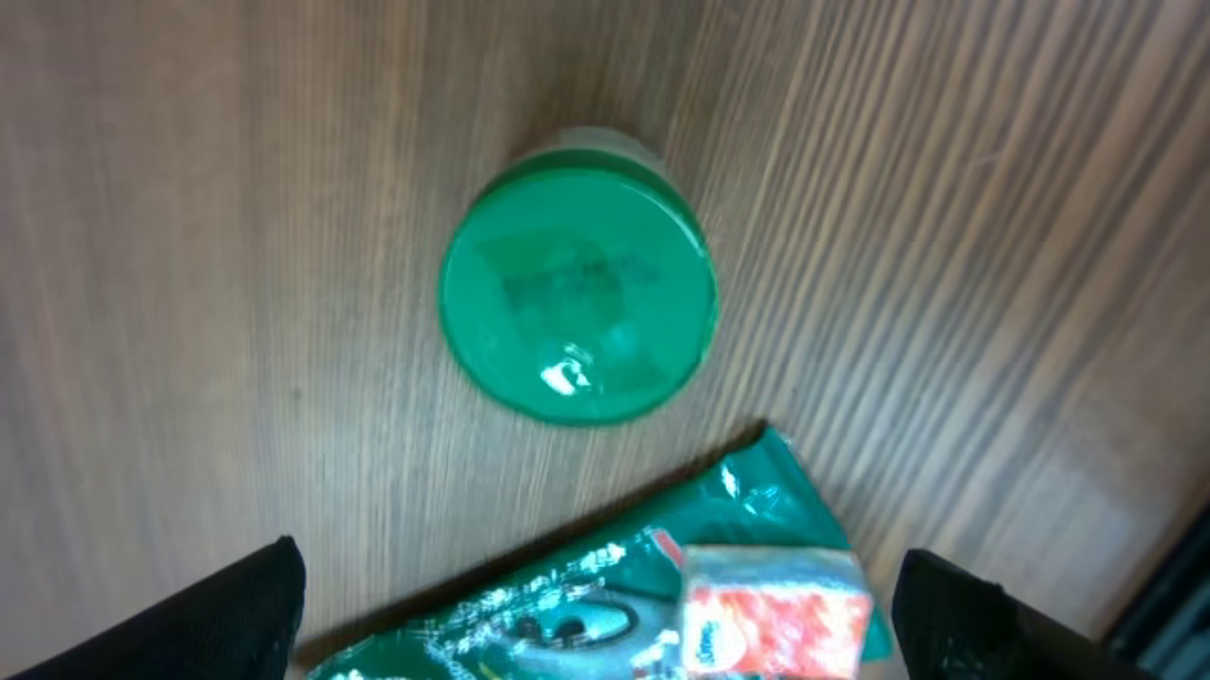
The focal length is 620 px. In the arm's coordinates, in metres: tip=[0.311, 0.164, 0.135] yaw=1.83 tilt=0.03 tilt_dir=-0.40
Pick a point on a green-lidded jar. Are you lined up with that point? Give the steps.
Green-lidded jar: pixel (577, 305)
Spot straight below the gripper: (603, 381)
Gap right in the image ≈ -0.005 m
Gap up in the image ≈ 0.019 m
Image right, in the arm's axes = (cos(yaw), sin(yaw)) = (cos(1.83), sin(1.83)) = (-0.256, 0.967)
Image up, in the arm's axes = (-sin(yaw), cos(yaw)) = (-0.967, -0.256)
Move = gap right × image right + gap up × image up = -0.005 × (-0.256, 0.967) + 0.019 × (-0.967, -0.256) = (-0.017, -0.010) m
Target = tip + move = (0.311, 0.164) + (-0.017, -0.010) = (0.294, 0.154) m
Distance to move = √((-0.017)² + (-0.010)²) = 0.01972 m
Lined up (within 0.02 m)? 0.01972 < 0.02, so yes
